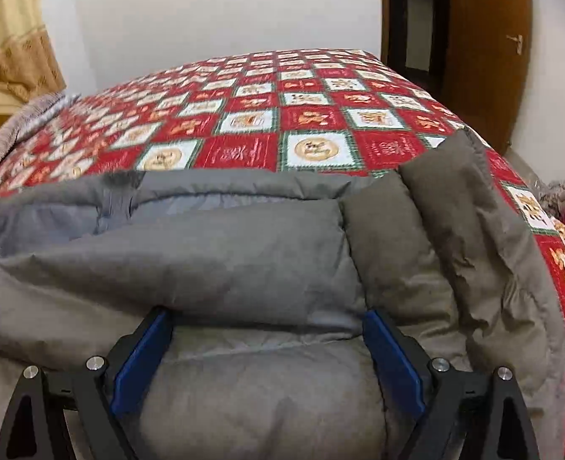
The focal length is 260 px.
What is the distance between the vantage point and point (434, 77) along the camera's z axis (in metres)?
2.668

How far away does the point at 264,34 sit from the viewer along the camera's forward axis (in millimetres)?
1508

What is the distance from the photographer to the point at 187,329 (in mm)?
101

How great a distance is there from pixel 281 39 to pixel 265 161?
184.3 centimetres

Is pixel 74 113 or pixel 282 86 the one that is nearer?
pixel 282 86

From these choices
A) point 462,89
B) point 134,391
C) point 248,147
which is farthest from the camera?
point 462,89

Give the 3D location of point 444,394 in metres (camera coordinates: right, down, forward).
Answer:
(0.044, 0.043, 0.049)

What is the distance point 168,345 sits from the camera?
94 millimetres

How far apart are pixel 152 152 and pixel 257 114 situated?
16.9cm

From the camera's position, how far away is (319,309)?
103 millimetres

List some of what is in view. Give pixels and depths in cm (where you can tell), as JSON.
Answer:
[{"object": "brown wooden door", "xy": [486, 32]}, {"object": "dark doorway", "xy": [410, 10]}, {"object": "red patchwork bedspread", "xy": [306, 115], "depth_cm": 36.1}]

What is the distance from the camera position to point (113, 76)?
156.5 cm

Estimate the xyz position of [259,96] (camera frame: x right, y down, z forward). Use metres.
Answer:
(-0.040, -0.255, 0.447)

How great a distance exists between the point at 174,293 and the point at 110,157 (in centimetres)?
34.7

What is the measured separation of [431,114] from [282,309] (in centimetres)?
45.2

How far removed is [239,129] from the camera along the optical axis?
13.26 inches

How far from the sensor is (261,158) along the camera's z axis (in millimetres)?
284

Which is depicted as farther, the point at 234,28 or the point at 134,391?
the point at 234,28
